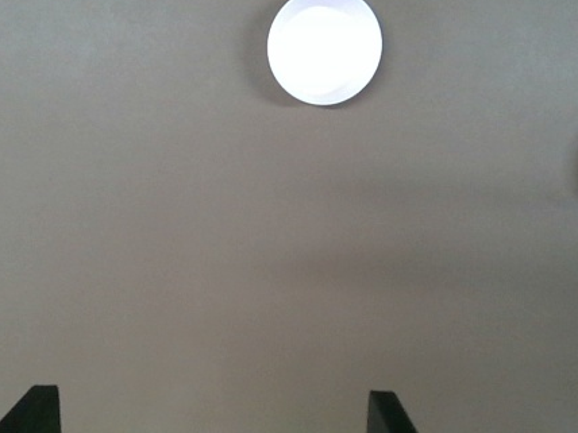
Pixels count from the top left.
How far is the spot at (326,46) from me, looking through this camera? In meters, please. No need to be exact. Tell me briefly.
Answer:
0.60 m or so.
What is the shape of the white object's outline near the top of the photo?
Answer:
Circular
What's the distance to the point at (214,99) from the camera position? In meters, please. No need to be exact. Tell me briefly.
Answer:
It's 0.60 m away.
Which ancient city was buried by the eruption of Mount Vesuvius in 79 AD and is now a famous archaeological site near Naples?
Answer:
The ancient city was Pompeii.
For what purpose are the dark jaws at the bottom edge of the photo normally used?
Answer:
Grasping and holding objects
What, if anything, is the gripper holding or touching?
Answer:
The gripper does not appear to be holding or touching any object.
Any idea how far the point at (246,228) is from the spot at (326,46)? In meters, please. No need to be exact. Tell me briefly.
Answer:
About 0.23 m apart.
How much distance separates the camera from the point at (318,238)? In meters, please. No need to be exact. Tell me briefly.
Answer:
About 0.65 m from the camera.
